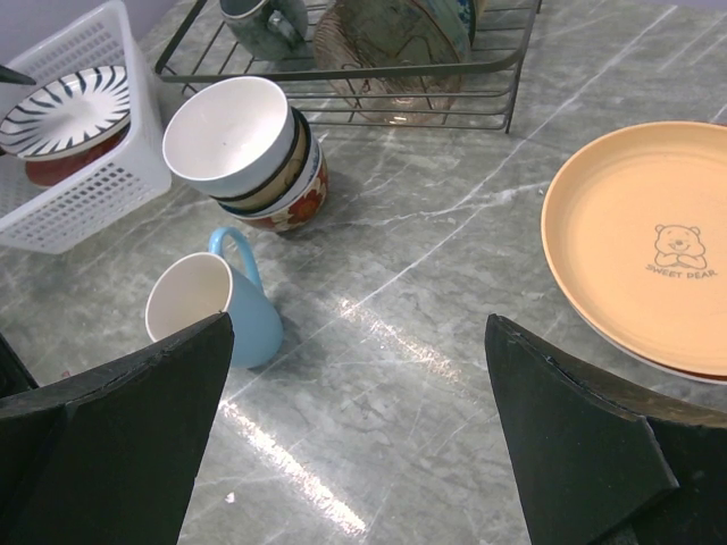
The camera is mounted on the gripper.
How far left or right of the fingertips is the light blue mug at (200, 286)?
=> From here, 145 millimeters to the left.
Say whether the tan plate at (634, 226) is left of the gripper. Yes or no?
=> no
How far forward must the end effector still travel before its fingertips draw even with the tan plate at (634, 226)?
=> Approx. 165 millimeters.
